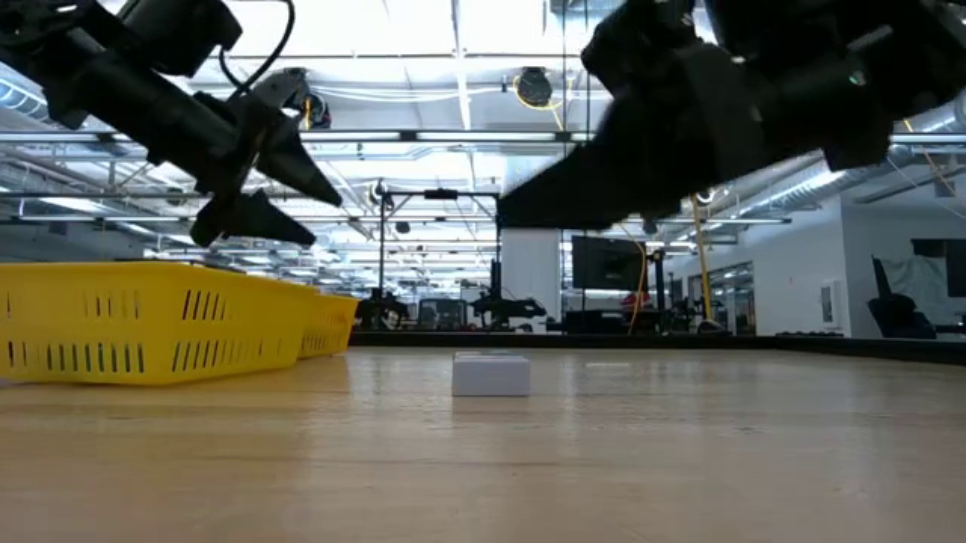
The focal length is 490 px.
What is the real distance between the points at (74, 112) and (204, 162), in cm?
10.3
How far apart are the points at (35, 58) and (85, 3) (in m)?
0.056
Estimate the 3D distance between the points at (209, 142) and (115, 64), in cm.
8.3
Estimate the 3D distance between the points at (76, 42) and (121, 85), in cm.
5.7
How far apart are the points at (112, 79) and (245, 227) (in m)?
0.142
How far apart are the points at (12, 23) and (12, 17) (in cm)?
0.5
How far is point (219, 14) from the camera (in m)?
0.401
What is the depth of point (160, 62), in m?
0.392
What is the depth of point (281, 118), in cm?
39.6
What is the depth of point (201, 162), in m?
0.394
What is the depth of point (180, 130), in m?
0.385
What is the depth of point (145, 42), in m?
0.384
